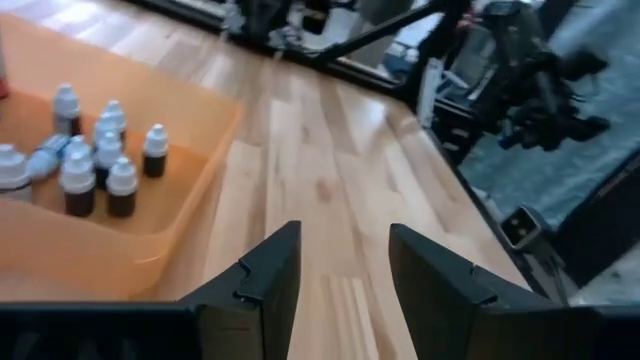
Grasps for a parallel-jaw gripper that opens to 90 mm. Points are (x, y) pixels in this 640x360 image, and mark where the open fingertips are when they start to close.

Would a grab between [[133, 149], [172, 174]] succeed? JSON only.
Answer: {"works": true}

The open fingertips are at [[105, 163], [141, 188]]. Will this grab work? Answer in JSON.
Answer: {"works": false, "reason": "misses"}

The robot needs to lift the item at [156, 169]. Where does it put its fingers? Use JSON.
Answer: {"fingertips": [[137, 148], [172, 172]]}

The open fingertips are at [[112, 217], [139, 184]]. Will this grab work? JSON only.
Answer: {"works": true}

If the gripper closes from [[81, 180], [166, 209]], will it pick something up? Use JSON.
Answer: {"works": false, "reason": "blocked"}

